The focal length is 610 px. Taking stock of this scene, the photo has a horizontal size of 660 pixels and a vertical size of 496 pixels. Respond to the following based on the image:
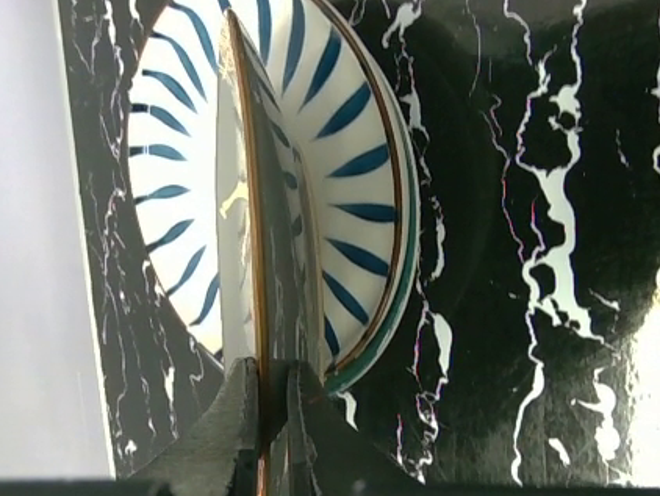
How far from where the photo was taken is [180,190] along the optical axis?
0.354m

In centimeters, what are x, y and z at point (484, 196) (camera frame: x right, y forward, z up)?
(6.1, 25.4, 2.0)

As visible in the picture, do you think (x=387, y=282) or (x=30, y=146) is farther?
(x=30, y=146)

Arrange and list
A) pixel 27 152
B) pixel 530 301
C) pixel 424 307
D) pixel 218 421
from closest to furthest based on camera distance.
pixel 218 421 → pixel 530 301 → pixel 424 307 → pixel 27 152

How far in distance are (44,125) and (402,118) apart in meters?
0.436

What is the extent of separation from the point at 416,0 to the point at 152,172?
0.594 ft

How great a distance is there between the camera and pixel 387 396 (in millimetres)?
299

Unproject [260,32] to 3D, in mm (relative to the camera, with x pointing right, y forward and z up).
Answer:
(-32, 283, 97)

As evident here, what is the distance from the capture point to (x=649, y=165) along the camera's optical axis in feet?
0.695

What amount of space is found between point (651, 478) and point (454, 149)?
143mm

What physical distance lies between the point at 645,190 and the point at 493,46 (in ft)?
0.257

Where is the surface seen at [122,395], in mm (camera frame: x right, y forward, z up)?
(-173, 493, -123)

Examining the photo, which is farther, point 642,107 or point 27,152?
point 27,152

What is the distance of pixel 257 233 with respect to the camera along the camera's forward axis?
0.141 metres

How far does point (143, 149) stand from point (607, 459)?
287 mm

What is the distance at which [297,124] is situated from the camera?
28.1cm

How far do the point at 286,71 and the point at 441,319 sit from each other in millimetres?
130

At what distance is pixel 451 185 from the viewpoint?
0.263 meters

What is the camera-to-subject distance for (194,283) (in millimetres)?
360

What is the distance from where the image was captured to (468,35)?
25.1 centimetres

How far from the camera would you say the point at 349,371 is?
275mm

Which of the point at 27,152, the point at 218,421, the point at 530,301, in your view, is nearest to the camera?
the point at 218,421

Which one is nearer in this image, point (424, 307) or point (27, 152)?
point (424, 307)
